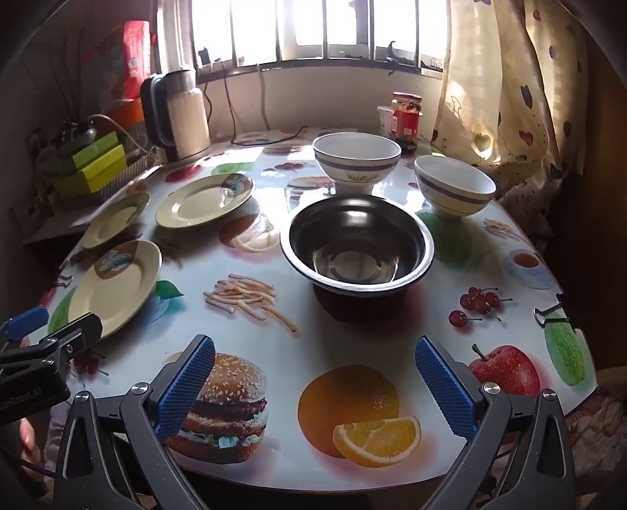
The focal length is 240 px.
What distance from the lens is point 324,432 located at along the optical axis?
121 millimetres

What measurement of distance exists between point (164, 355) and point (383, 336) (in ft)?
0.566

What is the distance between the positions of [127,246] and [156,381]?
26.0cm

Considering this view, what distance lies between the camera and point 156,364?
0.495ft

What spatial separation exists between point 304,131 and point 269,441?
683 mm

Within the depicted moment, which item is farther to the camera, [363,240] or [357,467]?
[363,240]

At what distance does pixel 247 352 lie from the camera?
0.163 meters

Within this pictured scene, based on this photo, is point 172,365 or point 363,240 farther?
point 363,240

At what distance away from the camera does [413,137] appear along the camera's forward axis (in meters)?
0.433

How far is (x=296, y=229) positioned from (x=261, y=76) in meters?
0.653

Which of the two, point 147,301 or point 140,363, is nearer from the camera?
point 140,363

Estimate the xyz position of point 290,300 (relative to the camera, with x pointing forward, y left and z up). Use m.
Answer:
(0.195, 0.018, -0.028)

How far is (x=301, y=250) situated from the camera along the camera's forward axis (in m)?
0.205

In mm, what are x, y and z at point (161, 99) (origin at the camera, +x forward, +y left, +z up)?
(343, 324, 356)

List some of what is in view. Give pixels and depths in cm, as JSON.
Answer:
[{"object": "steel bowl", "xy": [357, 243], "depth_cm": 23.5}, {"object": "red jar", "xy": [406, 118], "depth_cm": 40.3}]

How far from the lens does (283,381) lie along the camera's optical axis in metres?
0.147

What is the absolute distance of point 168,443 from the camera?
0.108 metres

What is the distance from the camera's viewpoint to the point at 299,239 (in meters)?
0.208
